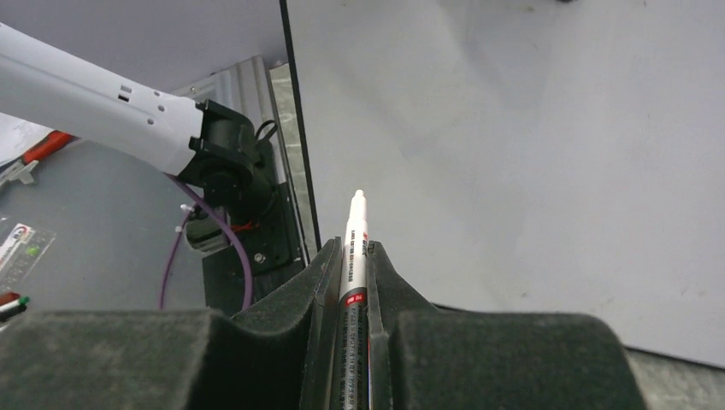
Query: From the viewpoint of this shot, is the surface at 373,98 under 55cm away?
Result: Yes
Query: Determine whether the surface at 635,79 or the surface at 56,84 is closer to the camera.
Result: surface at 635,79
Query: How far does the surface at 143,111 sit from the surface at 635,79? Report lengths in centimeters. Leave out the unit.
Result: 36.8
